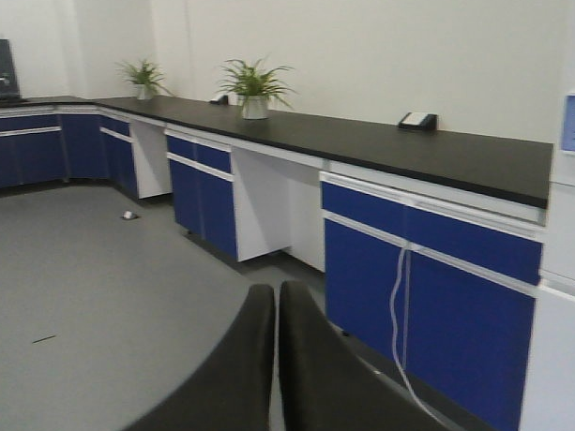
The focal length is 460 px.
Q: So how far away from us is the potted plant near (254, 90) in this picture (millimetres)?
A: about 2470 millimetres
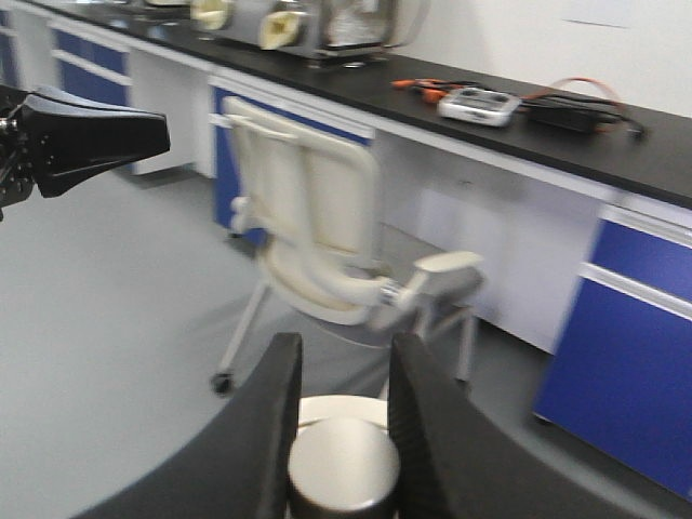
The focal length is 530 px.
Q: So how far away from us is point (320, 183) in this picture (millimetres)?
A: about 949 millimetres
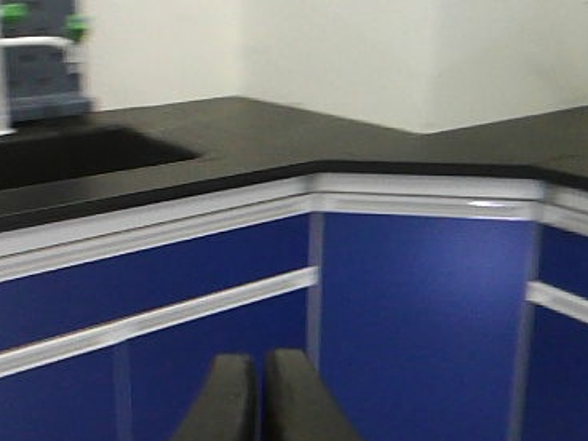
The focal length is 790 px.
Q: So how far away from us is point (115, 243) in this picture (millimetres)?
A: about 1218 millimetres
